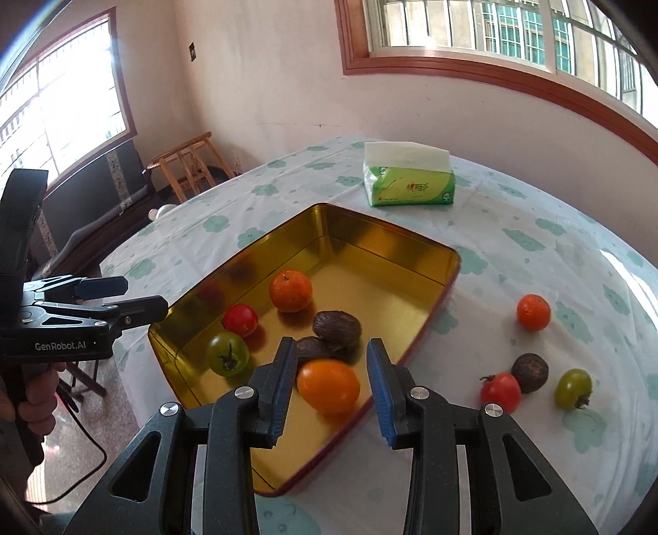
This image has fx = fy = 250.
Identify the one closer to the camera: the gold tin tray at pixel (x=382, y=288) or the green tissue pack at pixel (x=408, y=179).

The gold tin tray

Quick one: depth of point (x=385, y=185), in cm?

Approximately 34.0 cm

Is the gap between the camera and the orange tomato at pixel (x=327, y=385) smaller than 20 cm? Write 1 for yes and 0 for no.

1

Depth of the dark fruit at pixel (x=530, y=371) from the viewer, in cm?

Approximately 14.2 cm

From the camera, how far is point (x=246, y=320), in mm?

Approximately 209 mm

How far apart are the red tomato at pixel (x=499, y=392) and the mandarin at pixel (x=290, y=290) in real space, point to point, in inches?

Approximately 7.4 in

